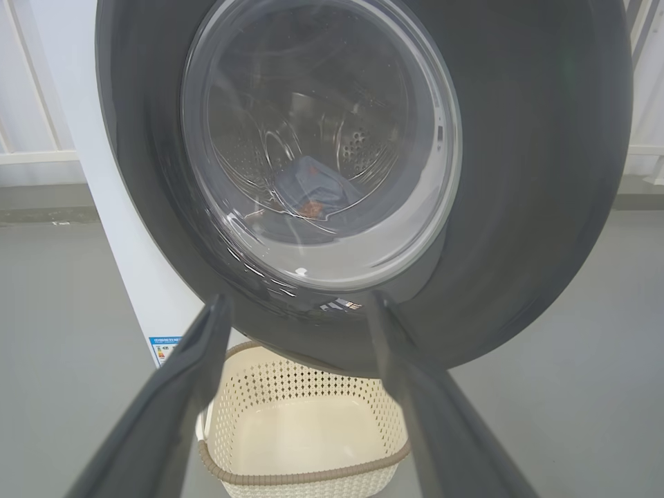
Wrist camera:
Query: So how far away from us is the point at (x=588, y=193) in this picture?
A. 0.217 m B. 1.221 m C. 0.686 m D. 0.386 m
Result: A
Query: How far into the scene is the point at (x=581, y=317), counting from the camera?
A. 0.809 m B. 1.383 m
Result: A
Query: camera to the point at (x=559, y=237) distance pls
A. 1.039 m B. 0.495 m C. 0.112 m D. 0.236 m
Result: D
Query: From where the camera sits, does the point at (x=235, y=476) lie nearer than the point at (x=1, y=465)?
A. No B. Yes
Result: B
Query: Which sits further from the lens, the point at (x=26, y=280) or the point at (x=588, y=457)?
A. the point at (x=26, y=280) B. the point at (x=588, y=457)
Result: A
Query: Find the real distance, not the image one, between the point at (x=581, y=317) and the point at (x=1, y=465).
A. 1.152 m B. 2.223 m
Result: A
Query: How far do you reckon the point at (x=588, y=457) is from the point at (x=235, y=476)?
A. 0.526 m B. 0.819 m
Result: A
